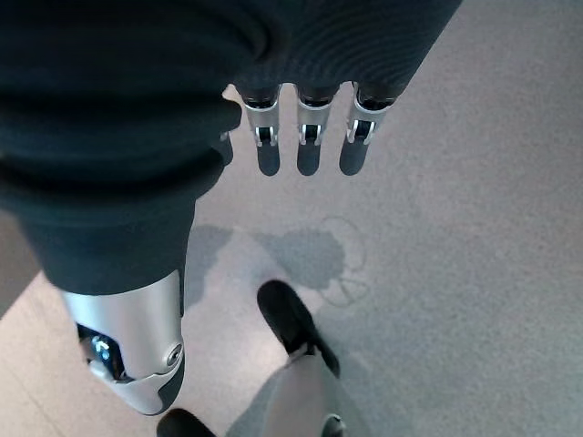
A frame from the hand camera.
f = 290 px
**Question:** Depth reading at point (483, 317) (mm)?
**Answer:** I'd estimate 467 millimetres.

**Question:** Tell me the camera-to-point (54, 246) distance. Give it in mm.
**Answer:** The depth is 70 millimetres.

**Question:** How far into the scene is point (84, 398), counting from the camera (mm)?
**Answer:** Close to 560 millimetres.

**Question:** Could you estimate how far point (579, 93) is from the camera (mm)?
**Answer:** 494 millimetres or so.

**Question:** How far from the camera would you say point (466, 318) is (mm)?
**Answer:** Looks like 470 millimetres.

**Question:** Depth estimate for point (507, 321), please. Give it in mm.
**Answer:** The depth is 460 millimetres.

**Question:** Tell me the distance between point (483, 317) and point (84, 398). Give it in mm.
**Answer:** They're about 736 millimetres apart.

